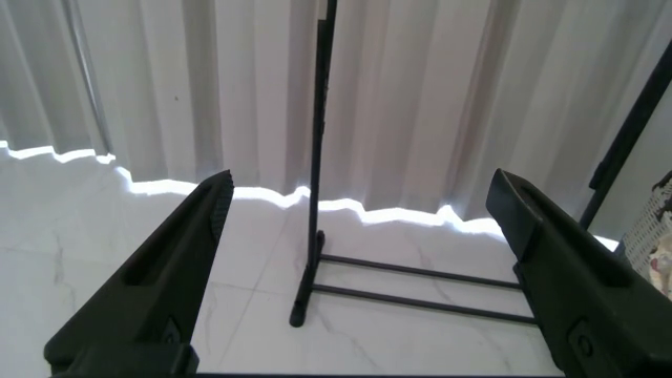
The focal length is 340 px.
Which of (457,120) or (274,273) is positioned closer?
(274,273)

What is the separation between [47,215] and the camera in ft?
3.966

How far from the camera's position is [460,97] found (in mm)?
1204

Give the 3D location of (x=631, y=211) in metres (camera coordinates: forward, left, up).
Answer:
(1.311, -1.156, -0.079)

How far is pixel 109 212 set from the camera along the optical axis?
4.135 ft

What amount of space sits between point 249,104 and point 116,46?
55.4cm

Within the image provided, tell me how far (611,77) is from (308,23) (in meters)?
1.034

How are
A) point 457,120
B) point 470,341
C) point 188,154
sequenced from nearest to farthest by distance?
point 470,341, point 457,120, point 188,154

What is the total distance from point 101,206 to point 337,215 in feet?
2.969

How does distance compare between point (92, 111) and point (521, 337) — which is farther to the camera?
point (92, 111)

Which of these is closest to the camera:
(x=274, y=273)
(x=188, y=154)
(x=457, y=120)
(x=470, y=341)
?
(x=470, y=341)

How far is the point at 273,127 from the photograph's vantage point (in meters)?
1.329

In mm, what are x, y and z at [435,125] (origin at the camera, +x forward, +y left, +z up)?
(1263, -376, 243)

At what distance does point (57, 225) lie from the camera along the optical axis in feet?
3.844

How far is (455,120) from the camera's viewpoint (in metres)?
1.242

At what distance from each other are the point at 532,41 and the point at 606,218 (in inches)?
31.08

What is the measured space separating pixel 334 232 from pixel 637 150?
3.699 ft

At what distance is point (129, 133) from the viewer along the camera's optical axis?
56.11 inches

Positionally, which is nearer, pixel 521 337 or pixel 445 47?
pixel 521 337

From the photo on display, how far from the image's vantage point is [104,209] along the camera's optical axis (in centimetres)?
126.9

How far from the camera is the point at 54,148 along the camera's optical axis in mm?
1584

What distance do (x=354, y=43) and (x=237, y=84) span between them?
463 millimetres

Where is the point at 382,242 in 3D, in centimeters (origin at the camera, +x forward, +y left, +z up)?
(127.0, -18.3, -19.0)
